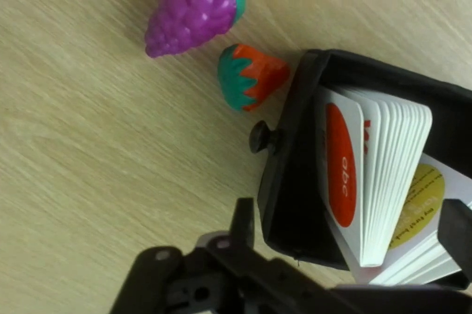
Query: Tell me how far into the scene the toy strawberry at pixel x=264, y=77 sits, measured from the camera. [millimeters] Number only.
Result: 225
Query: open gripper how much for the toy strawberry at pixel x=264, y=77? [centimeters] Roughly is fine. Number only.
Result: 4
